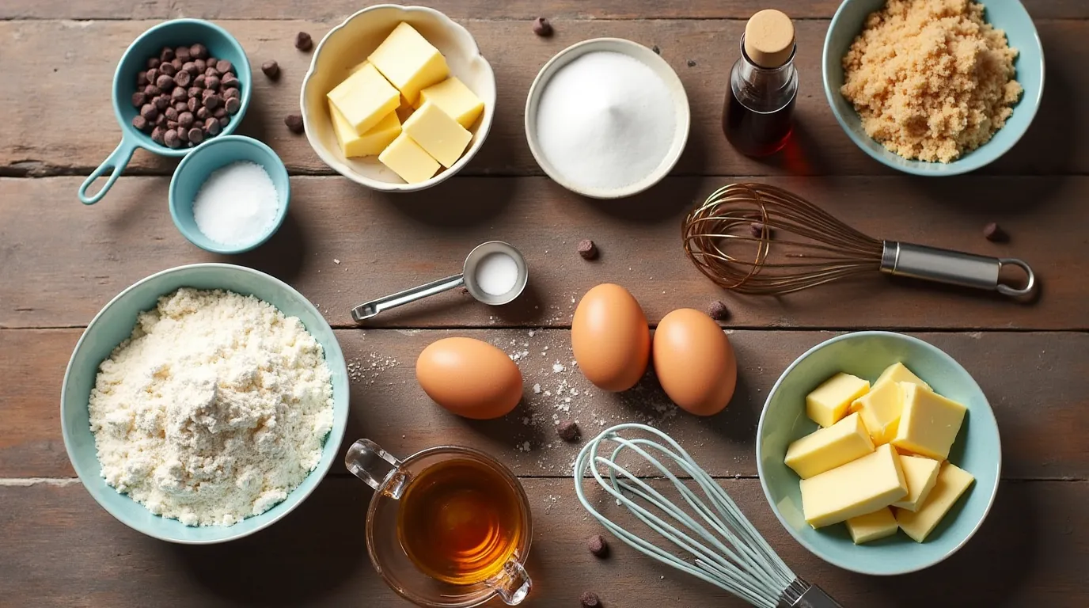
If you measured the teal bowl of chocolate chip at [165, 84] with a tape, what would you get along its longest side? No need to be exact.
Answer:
0.13 meters.
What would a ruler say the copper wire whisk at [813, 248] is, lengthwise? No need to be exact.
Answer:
0.20 meters.
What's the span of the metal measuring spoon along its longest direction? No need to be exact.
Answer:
0.10 meters.
